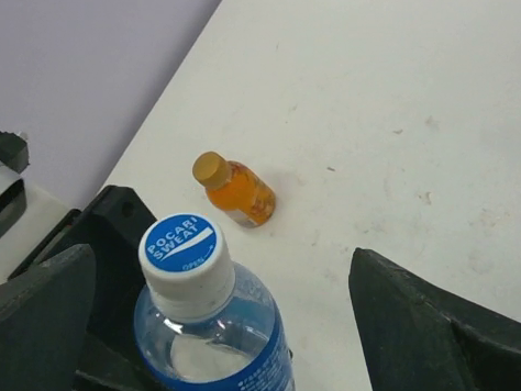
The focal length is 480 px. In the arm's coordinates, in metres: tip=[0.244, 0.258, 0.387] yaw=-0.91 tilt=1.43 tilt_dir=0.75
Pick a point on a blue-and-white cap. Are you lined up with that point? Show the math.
Blue-and-white cap: pixel (187, 264)
Going straight down, the gripper lands at: (226, 256)
Offset right in the picture ≈ -0.013 m
Offset up in the picture ≈ -0.002 m
Picture right, in the arm's axes = (cos(yaw), sin(yaw)) = (cos(-0.91), sin(-0.91)) = (0.614, -0.790)
Picture up, in the arm's axes = (-sin(yaw), cos(yaw)) = (0.790, 0.614)
Move = offset right × picture right + offset up × picture up = -0.013 × (0.614, -0.790) + (-0.002) × (0.790, 0.614) = (-0.010, 0.009) m
Goal = tip + move = (0.244, 0.258) + (-0.010, 0.009) = (0.234, 0.267) m
Distance to move = √((-0.010)² + 0.009²) = 0.013 m
Lined up (within 0.02 m)? 0.013 < 0.02, so yes
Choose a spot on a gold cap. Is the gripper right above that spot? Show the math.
Gold cap: pixel (209, 168)
Going straight down, the gripper lands at: (226, 256)
Offset right in the picture ≈ -0.189 m
Offset up in the picture ≈ 0.249 m
Picture right, in the arm's axes = (cos(yaw), sin(yaw)) = (cos(-0.91), sin(-0.91)) = (0.614, -0.790)
Picture up, in the arm's axes = (-sin(yaw), cos(yaw)) = (0.790, 0.614)
Move = offset right × picture right + offset up × picture up = -0.189 × (0.614, -0.790) + 0.249 × (0.790, 0.614) = (0.081, 0.302) m
Goal = tip + move = (0.244, 0.258) + (0.081, 0.302) = (0.325, 0.560) m
Distance to move = √(0.081² + 0.302²) = 0.313 m
Lined up (within 0.02 m)? 0.313 ≥ 0.02, so no
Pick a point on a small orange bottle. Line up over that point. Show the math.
Small orange bottle: pixel (242, 196)
Going straight down, the gripper lands at: (226, 256)
Offset right in the picture ≈ -0.174 m (measured in the arm's xy plane; from this camera angle, the point appears right of the landing spot)
Offset up in the picture ≈ 0.233 m
Picture right, in the arm's axes = (cos(yaw), sin(yaw)) = (cos(-0.91), sin(-0.91)) = (0.614, -0.790)
Picture up, in the arm's axes = (-sin(yaw), cos(yaw)) = (0.790, 0.614)
Move = offset right × picture right + offset up × picture up = -0.174 × (0.614, -0.790) + 0.233 × (0.790, 0.614) = (0.077, 0.281) m
Goal = tip + move = (0.244, 0.258) + (0.077, 0.281) = (0.321, 0.539) m
Distance to move = √(0.077² + 0.281²) = 0.291 m
Lined up before moving (within 0.02 m)? 0.291 ≥ 0.02, so no
